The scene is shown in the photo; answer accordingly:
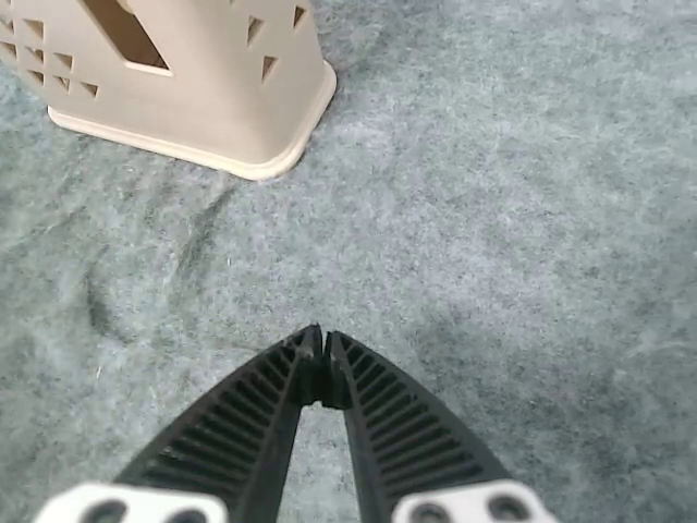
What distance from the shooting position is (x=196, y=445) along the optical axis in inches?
3.42

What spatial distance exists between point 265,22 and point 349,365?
12.6cm

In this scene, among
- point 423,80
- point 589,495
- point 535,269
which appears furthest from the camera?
point 423,80

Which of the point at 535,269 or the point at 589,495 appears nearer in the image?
the point at 589,495

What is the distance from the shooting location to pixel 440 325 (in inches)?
6.95

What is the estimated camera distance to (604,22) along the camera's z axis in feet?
0.74

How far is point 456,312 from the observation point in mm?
178

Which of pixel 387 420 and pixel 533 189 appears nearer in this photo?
pixel 387 420

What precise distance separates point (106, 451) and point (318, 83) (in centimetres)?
17.0

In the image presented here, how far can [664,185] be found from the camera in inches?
7.31

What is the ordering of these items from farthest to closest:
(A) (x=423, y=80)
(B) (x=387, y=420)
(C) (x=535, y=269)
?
(A) (x=423, y=80), (C) (x=535, y=269), (B) (x=387, y=420)

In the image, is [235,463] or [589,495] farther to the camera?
[589,495]

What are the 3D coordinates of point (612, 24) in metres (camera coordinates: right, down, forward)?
(0.115, -0.108, 0.223)

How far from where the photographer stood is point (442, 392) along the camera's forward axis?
166 millimetres

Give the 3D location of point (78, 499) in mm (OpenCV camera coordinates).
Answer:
(-41, 35, 72)

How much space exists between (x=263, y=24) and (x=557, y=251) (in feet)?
0.44

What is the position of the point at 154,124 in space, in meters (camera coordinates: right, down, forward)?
(-0.089, -0.059, 0.213)

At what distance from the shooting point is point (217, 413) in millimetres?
96

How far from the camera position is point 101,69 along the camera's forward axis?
7.31 inches

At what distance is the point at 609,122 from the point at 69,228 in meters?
0.23

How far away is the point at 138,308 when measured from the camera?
196 millimetres

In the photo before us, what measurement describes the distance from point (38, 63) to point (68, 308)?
101 mm

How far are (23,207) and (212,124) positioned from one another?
107mm
